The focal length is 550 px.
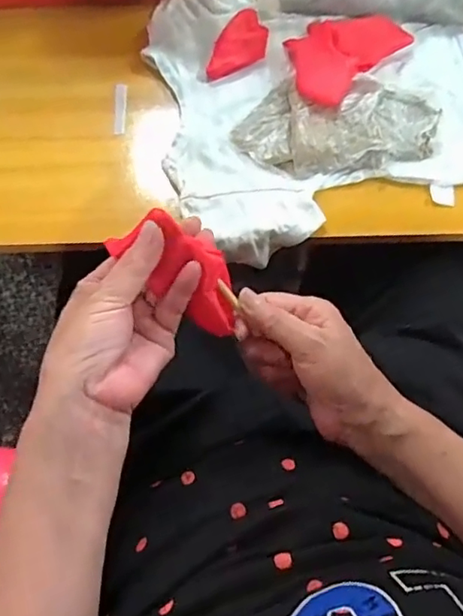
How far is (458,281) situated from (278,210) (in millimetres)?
173

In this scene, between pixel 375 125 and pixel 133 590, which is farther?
pixel 375 125

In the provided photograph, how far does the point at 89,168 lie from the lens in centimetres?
49.0

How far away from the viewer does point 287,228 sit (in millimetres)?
462

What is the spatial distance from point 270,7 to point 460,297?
0.349 m

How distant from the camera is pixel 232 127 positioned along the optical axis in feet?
1.648

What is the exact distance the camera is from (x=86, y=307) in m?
0.329

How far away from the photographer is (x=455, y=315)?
47.8 centimetres

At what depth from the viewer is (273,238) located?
0.464 meters

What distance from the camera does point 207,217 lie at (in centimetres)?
46.4

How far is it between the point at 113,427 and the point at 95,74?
1.350ft

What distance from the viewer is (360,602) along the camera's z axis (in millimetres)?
244

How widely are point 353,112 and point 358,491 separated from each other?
325 millimetres

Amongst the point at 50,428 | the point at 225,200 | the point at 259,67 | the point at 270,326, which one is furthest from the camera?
the point at 259,67

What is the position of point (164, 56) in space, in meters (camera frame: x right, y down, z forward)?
(-0.066, -0.245, 0.527)

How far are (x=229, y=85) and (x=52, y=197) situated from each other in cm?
19.8

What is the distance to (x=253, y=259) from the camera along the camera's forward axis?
18.70 inches

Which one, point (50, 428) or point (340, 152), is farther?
point (340, 152)

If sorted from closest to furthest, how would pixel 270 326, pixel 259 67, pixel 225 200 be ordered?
pixel 270 326 < pixel 225 200 < pixel 259 67

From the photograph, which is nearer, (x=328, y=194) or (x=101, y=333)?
(x=101, y=333)

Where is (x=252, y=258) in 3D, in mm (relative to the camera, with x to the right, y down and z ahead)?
(19, -43, 475)

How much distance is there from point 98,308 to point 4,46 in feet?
1.303

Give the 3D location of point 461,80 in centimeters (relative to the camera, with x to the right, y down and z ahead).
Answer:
(23.0, -22.8, 53.7)
